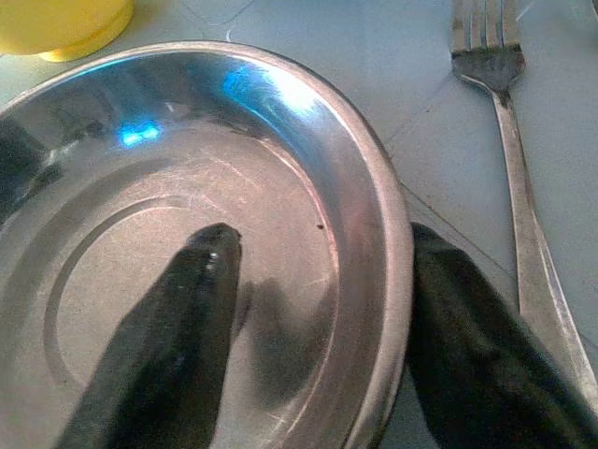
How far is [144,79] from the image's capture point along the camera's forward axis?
141mm

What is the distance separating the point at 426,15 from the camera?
0.162 meters

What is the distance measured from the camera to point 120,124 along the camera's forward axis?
15.2cm

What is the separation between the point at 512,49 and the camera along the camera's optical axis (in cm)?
13.8

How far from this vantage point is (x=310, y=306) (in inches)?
4.26

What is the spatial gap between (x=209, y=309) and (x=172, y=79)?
102 mm

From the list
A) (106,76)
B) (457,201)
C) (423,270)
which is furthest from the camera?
(106,76)

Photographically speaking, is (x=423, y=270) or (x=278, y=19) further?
(x=278, y=19)

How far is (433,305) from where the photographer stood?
6.7 centimetres

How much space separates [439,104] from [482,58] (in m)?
0.024

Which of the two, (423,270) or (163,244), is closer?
(423,270)

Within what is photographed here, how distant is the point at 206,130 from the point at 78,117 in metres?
0.051

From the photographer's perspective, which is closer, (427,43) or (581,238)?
(581,238)

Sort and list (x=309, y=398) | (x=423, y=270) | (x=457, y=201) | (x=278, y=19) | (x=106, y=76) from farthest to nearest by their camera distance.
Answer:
(x=278, y=19), (x=106, y=76), (x=457, y=201), (x=309, y=398), (x=423, y=270)

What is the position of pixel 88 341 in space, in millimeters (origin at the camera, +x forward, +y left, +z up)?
(124, 68, -40)

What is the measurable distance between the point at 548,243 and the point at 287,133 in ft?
0.275

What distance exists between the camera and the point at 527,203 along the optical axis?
0.112m

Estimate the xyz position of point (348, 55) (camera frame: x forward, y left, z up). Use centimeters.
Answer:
(16.2, -2.2, 7.0)

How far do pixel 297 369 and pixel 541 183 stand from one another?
0.090 meters

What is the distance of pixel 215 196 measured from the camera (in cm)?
14.0

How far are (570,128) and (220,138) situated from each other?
0.120 metres

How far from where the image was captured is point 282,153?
5.28 inches

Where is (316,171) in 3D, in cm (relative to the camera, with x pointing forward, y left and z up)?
(12.0, -0.6, 1.5)
